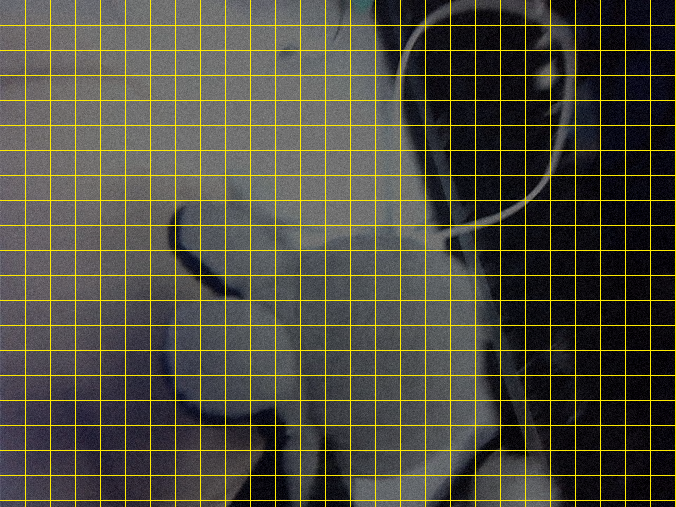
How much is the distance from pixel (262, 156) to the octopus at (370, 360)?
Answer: Just about 14.8 centimetres.
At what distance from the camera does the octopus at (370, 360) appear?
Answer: Somewhere near 9.4 centimetres.
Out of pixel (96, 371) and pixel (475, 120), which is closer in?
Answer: Pixel (96, 371), it seems.
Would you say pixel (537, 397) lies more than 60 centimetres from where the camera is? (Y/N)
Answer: N
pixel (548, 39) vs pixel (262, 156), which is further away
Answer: Pixel (548, 39) is farther.
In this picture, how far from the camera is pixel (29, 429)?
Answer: Around 15.0 centimetres.
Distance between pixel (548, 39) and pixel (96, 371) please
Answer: 34.5 centimetres
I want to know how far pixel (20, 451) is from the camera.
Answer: About 14.8 centimetres from the camera.
